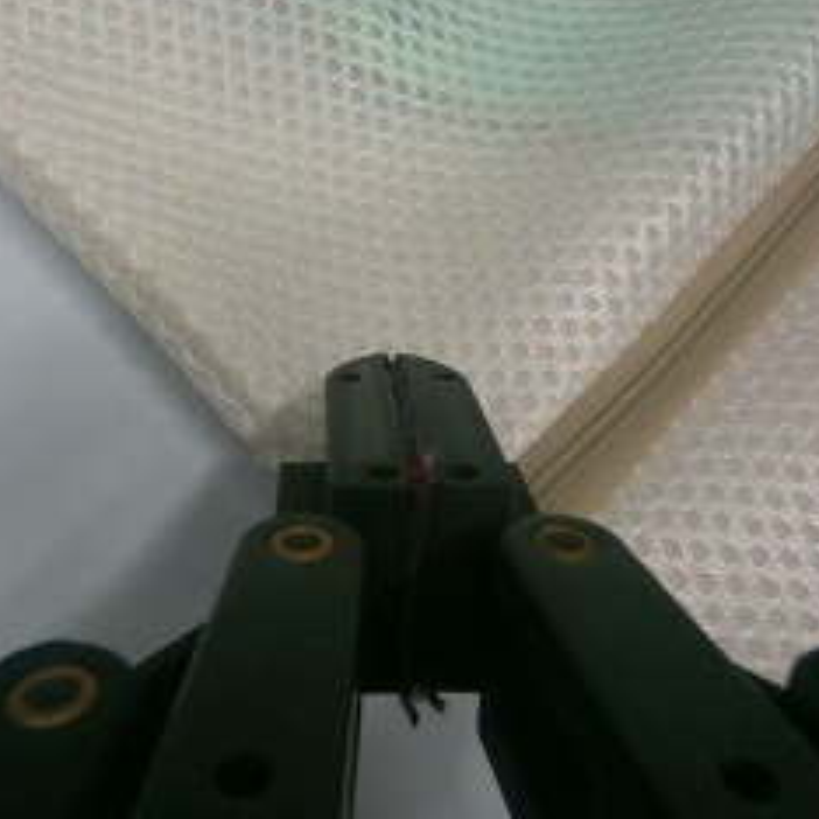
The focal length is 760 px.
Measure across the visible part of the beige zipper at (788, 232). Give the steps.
True size ≈ 1.3 cm
Edge pixels: (758, 206), (813, 255)
Apparent size = √((813 − 758)² + (255 − 206)²) = 74 px
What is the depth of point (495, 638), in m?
0.073
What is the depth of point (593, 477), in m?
0.104
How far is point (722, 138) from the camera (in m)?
0.129
